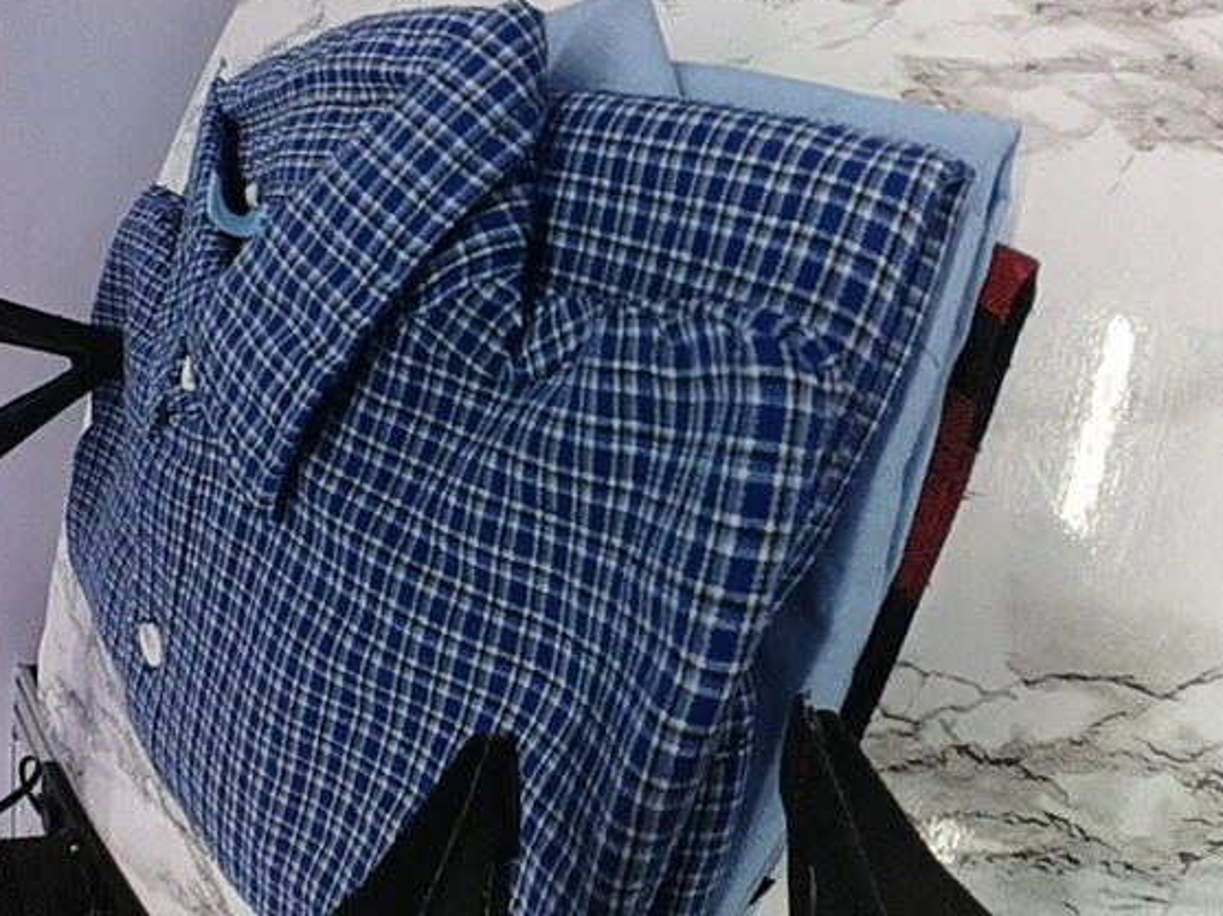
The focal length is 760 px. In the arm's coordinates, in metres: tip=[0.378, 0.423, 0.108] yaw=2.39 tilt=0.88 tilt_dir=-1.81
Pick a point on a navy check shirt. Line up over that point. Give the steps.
Navy check shirt: at (545, 367)
Spot straight below the gripper: (676, 749)
Offset right in the image ~ -0.024 m
Offset up in the image ~ 0.064 m
Image right, in the arm's axes = (cos(yaw), sin(yaw)) = (cos(2.39), sin(2.39)) = (-0.731, 0.683)
Image up, in the arm's axes = (-sin(yaw), cos(yaw)) = (-0.683, -0.731)
Move = offset right * image right + offset up * image up = -0.024 * (-0.731, 0.683) + 0.064 * (-0.683, -0.731) = (-0.026, -0.063) m
New position = tip + move = (0.378, 0.423) + (-0.026, -0.063) = (0.352, 0.360) m
Distance to move = sqrt((-0.026)**2 + (-0.063)**2) = 0.068 m
Lined up before the move (within 0.02 m)? 0.068 >= 0.02, so no
